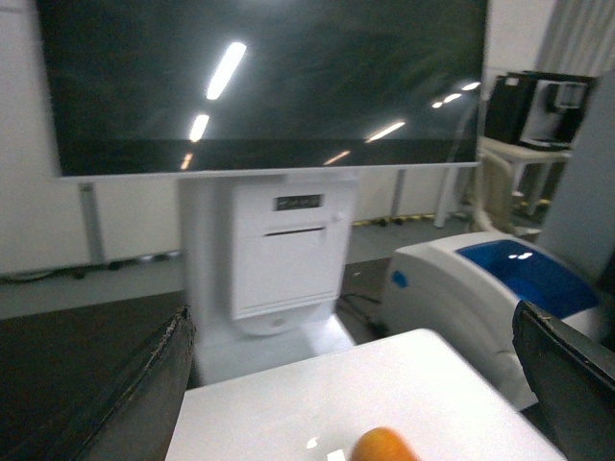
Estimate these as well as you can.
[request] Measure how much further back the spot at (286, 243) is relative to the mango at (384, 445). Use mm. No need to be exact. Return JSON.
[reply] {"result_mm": 133}
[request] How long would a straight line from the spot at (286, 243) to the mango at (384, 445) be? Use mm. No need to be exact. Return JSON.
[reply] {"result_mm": 219}
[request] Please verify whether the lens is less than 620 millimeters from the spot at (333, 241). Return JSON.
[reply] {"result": true}
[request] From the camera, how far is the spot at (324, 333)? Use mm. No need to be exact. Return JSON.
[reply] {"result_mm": 533}
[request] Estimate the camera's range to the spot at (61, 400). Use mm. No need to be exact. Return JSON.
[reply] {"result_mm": 393}
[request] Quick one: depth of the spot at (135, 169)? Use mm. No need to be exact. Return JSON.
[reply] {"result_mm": 275}
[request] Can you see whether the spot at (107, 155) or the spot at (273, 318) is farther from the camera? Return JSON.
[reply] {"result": "spot at (273, 318)"}
